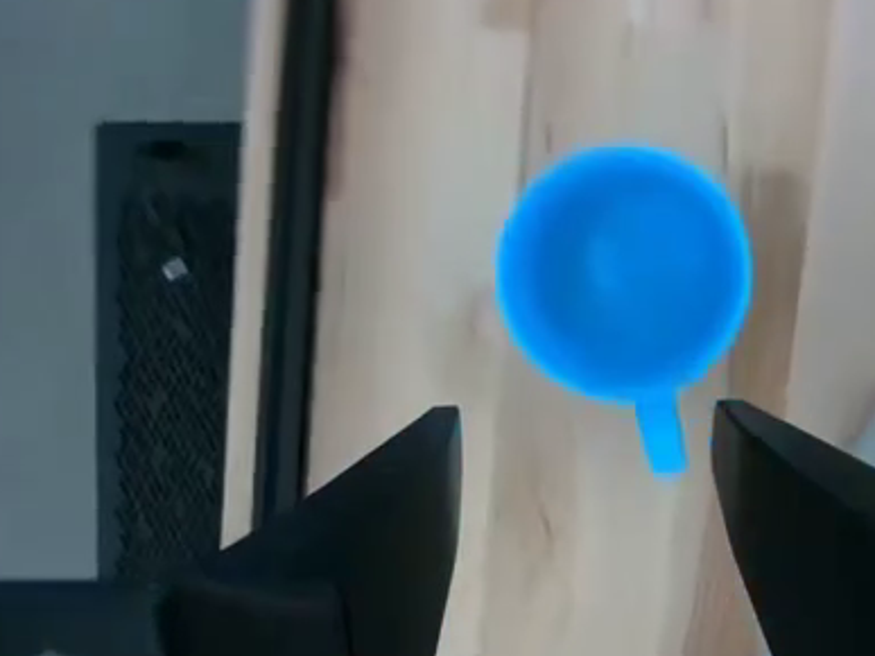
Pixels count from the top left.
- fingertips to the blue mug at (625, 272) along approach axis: 22.6 cm.
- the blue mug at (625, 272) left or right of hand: Right.
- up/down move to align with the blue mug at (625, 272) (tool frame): Down 4.4 cm.
